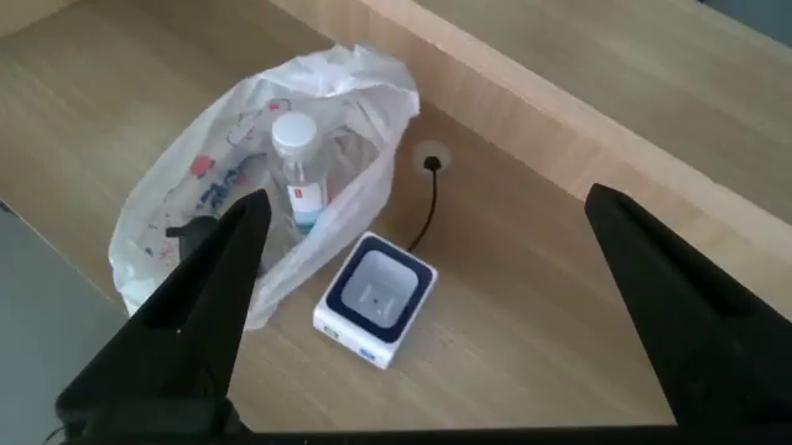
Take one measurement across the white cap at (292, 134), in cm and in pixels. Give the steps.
Actual span ≈ 3.6 cm
Opposite edges: (272, 134), (317, 134)
Span in the image = 317 − 272 = 45 px
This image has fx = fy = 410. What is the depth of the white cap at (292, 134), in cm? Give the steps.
Distance from the camera = focal length × actual span ÷ span in the image = 410 × 3.6 ÷ 45 = 32.8 cm
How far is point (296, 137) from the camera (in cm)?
33.6
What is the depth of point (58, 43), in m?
0.513
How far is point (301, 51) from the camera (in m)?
0.539
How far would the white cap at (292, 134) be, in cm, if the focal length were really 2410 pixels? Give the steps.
Distance from the camera = focal length × actual span ÷ span in the image = 2410 × 3.6 ÷ 45 = 192.8 cm
